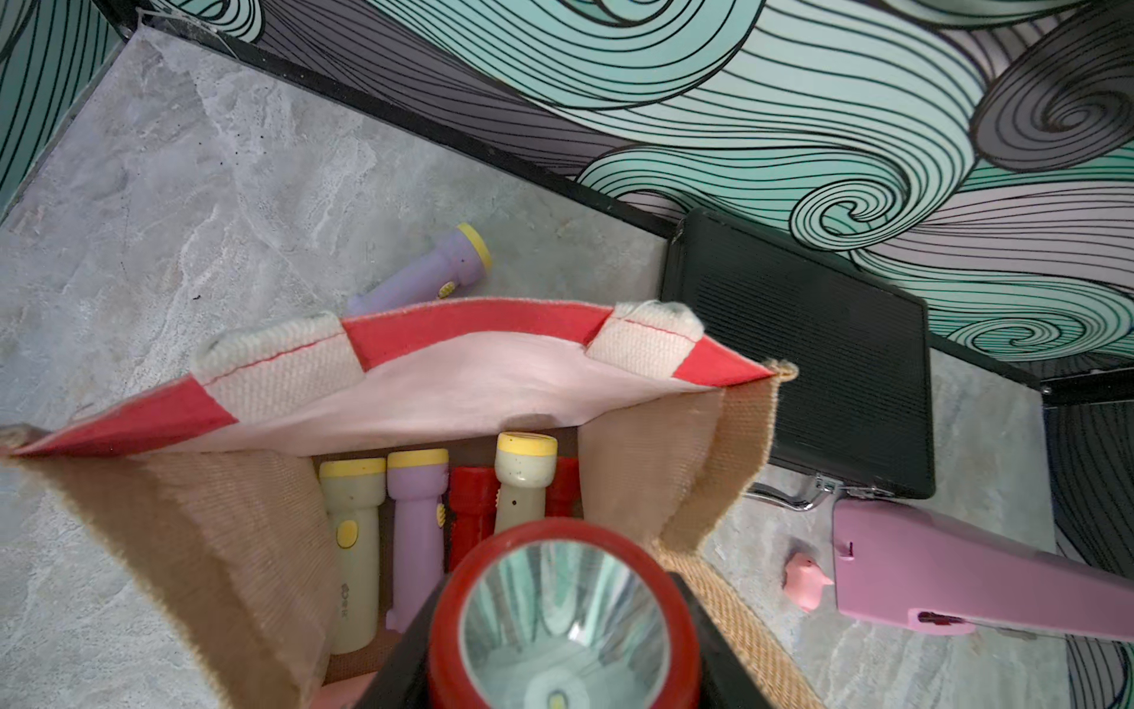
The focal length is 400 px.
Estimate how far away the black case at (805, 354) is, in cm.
40.6
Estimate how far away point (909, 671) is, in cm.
41.1
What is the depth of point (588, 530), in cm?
8.3
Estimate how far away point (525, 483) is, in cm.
28.7
